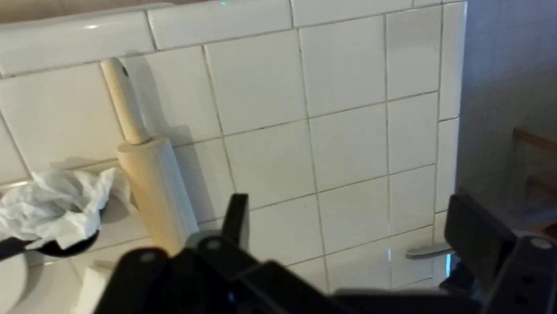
**Question:** From the camera, how far is pixel (206, 154) in inches?
**Answer:** Depth: 18in.

**Question:** If I drew a straight line from pixel (439, 52) to pixel (391, 130), how long would it be in inches?
**Answer:** Roughly 5in in a straight line.

**Question:** Based on this photo, what's the distance between the desk at (350, 148) and pixel (35, 246) in inches?
**Answer:** 15in or so.

**Question:** Which one is closer up, pixel (484, 133) or the desk at (350, 148)?
**Answer:** the desk at (350, 148)

**Question:** In terms of distance to the camera, which is greater: pixel (439, 52) or pixel (21, 201)?
**Answer:** Pixel (439, 52) is the farther one.

**Question:** Pixel (391, 130) and pixel (35, 246): which one is nearer to the camera?
**Answer:** Pixel (35, 246).

**Question:** Could you check if pixel (425, 155) is closer to the camera than 12in?
**Answer:** No.

